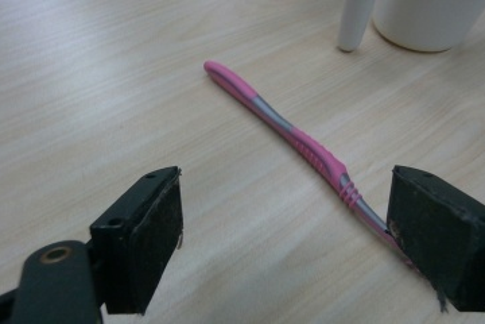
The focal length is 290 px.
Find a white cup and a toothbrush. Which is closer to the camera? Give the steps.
White cup: pixel (426, 24), depth ~ 19.8 cm
Toothbrush: pixel (321, 158), depth ~ 15.4 cm
Depths: 15.4 < 19.8
Closer to the camera: toothbrush
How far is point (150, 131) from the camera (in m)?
0.17
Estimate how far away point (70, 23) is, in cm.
23.0
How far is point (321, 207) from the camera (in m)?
0.14
